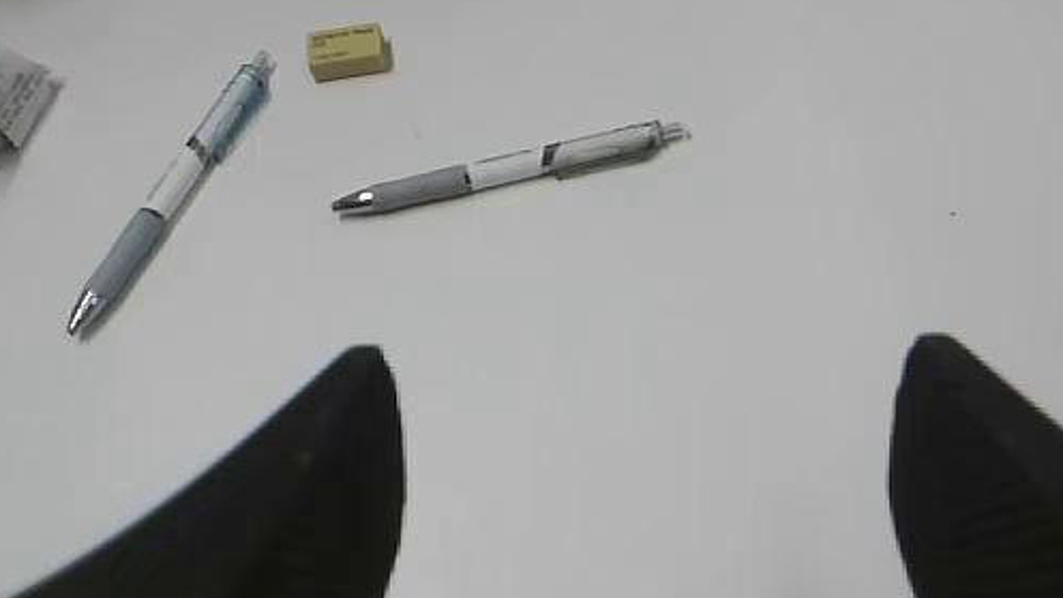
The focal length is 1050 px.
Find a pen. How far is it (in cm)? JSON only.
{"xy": [213, 140], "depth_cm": 43.5}
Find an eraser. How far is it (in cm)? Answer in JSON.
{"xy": [350, 50], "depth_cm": 46.2}
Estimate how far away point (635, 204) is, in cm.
42.1
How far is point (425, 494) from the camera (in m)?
0.349
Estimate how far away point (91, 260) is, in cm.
40.8
